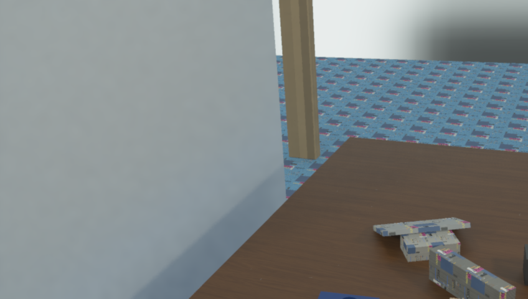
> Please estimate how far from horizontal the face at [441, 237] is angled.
approx. 0°
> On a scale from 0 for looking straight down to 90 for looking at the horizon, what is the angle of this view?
approx. 69°
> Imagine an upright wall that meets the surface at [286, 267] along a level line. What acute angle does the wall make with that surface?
approx. 90°
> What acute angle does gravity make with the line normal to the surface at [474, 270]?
approx. 0°
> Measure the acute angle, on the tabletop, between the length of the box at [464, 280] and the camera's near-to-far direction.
approx. 26°
